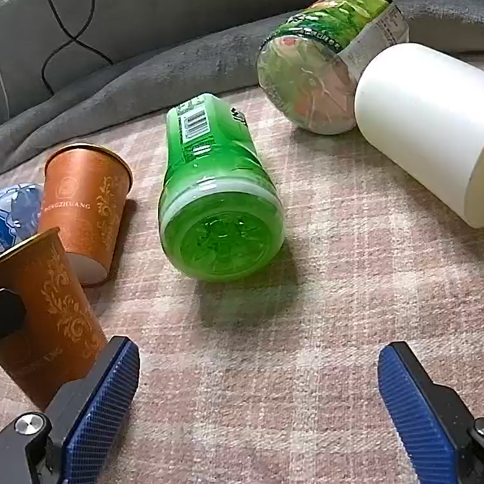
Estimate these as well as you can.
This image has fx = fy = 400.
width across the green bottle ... 2 inches
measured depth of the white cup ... 6 inches
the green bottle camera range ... 8 inches
